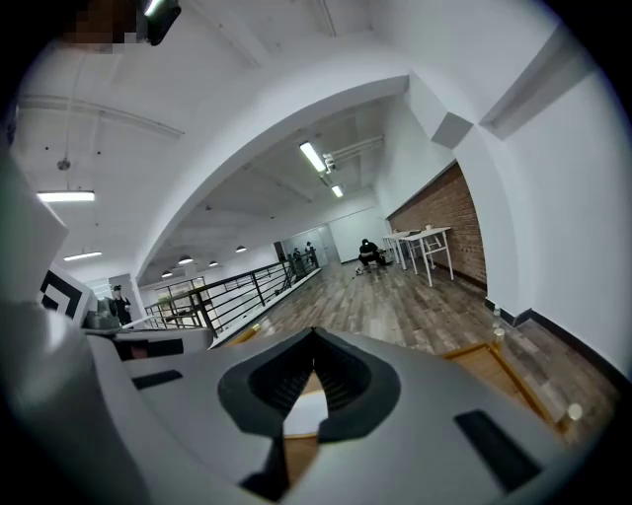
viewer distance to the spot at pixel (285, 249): 515 centimeters
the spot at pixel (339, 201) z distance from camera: 499 centimeters
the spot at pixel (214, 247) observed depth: 458 centimeters
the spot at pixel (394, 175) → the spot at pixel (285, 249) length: 392 centimeters
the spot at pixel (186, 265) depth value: 442 centimeters
